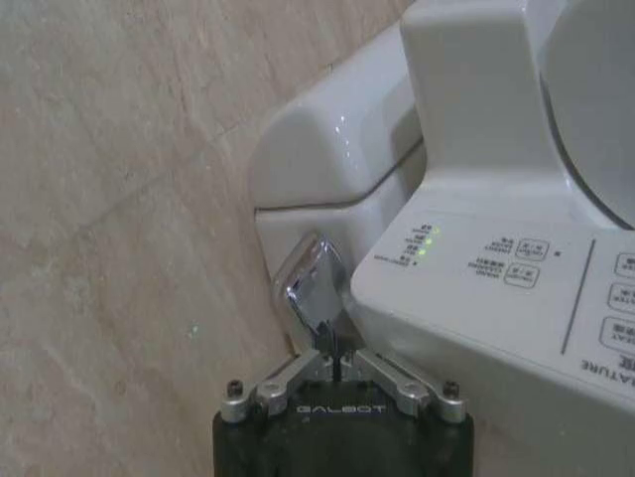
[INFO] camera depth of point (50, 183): 26 centimetres
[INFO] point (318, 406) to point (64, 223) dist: 25 centimetres
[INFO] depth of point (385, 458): 11 centimetres
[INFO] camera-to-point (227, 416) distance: 11 centimetres
